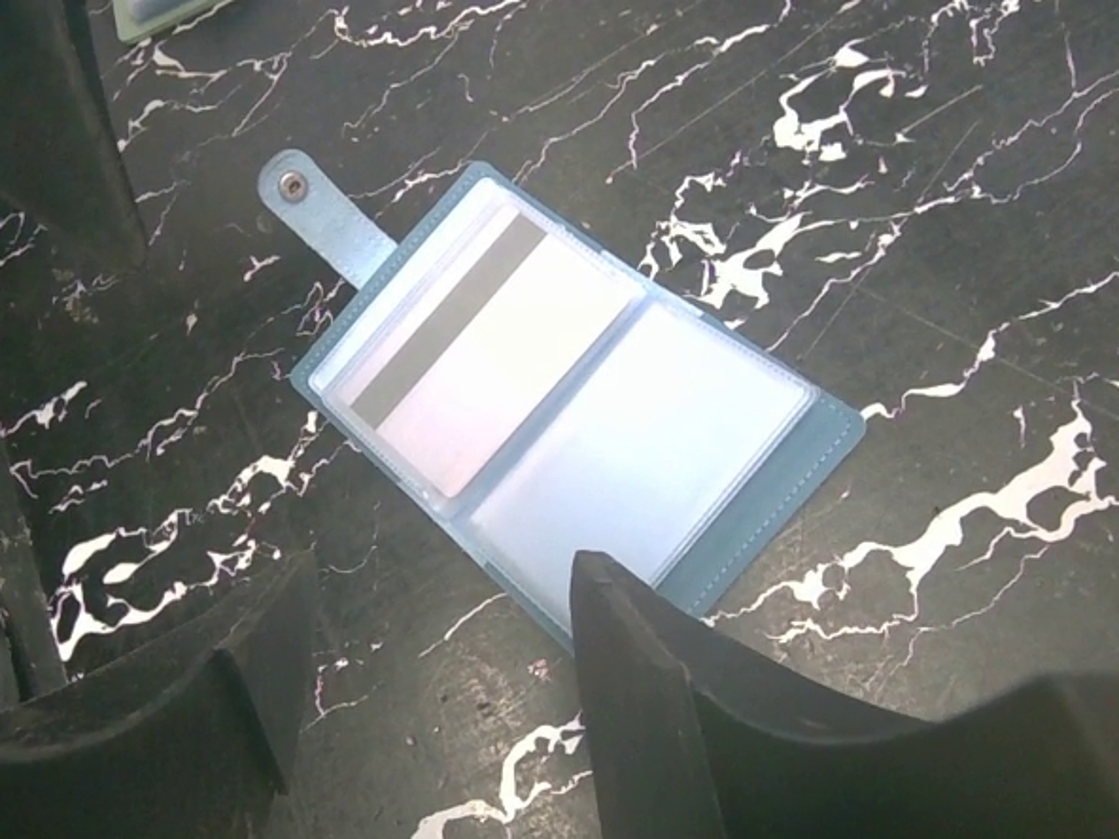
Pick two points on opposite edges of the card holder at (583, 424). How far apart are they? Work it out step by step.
Real size ~ 10.1 cm
Opposite edges: (424, 509), (600, 247)
Size in pixels = sqrt((600 - 424)**2 + (509 - 247)**2) = 316 px
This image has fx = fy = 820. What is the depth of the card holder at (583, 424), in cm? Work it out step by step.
Depth = focal length * real size / size in pixels = 820 * 10.1 / 316 = 26.2 cm
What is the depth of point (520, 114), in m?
0.295
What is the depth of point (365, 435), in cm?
27.0
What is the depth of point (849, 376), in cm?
24.2
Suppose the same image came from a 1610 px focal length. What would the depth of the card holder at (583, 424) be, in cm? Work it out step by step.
Depth = focal length * real size / size in pixels = 1610 * 10.1 / 316 = 51.5 cm
